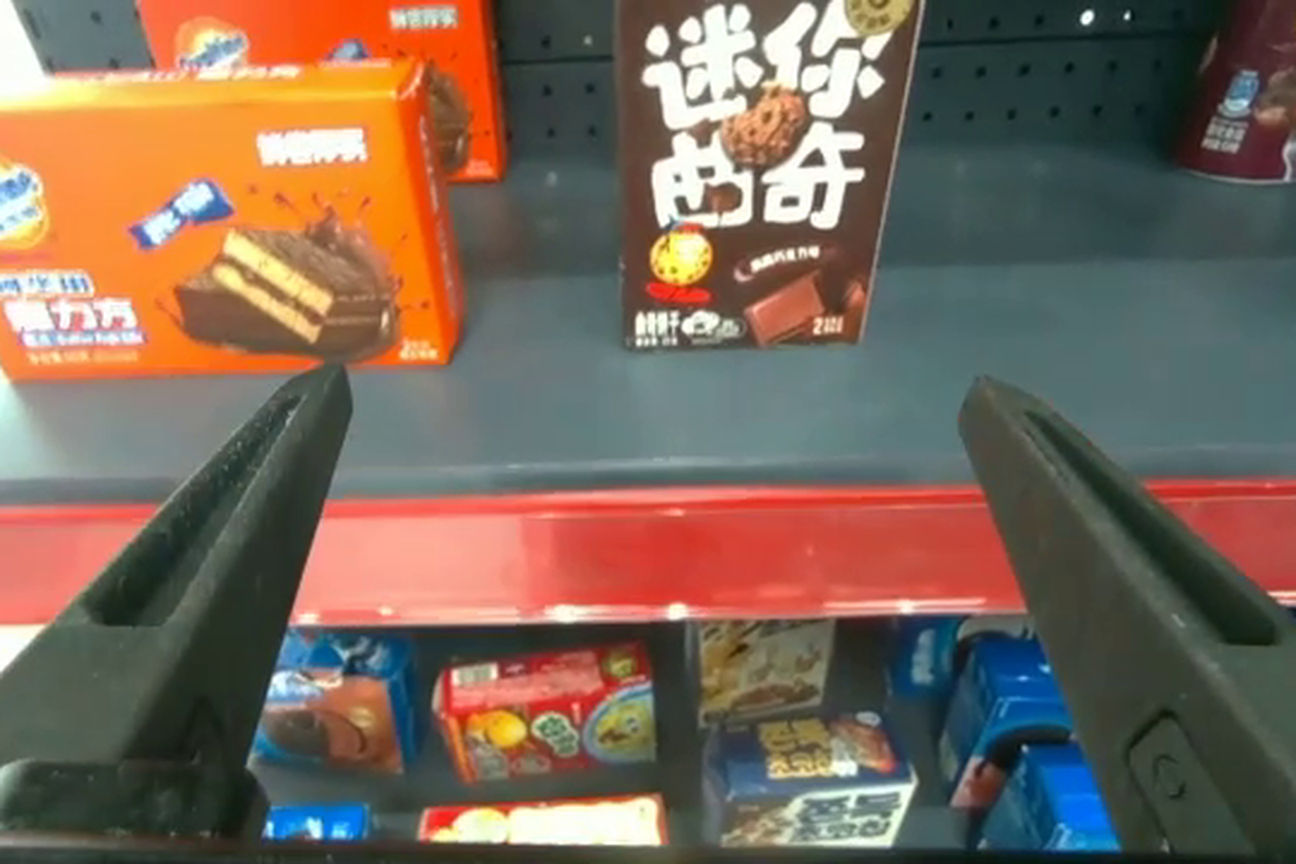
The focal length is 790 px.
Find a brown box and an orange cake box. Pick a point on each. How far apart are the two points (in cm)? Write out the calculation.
Brown box: pixel (762, 80), depth ≈ 23.6 cm
Orange cake box: pixel (186, 219), depth ≈ 27.1 cm
Offset in the image plane ≈ 19.5 cm
Depth offset = 27.1 - 23.6 = 3.5 cm
Straight-line distance = √(offset in the image plane² + depth offset²) = √(19.5² + 3.5²) = 19.8 cm
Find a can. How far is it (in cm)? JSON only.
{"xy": [1278, 82], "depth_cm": 37.9}
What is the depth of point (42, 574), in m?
0.27
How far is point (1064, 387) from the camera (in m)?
0.27
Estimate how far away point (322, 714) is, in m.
0.59
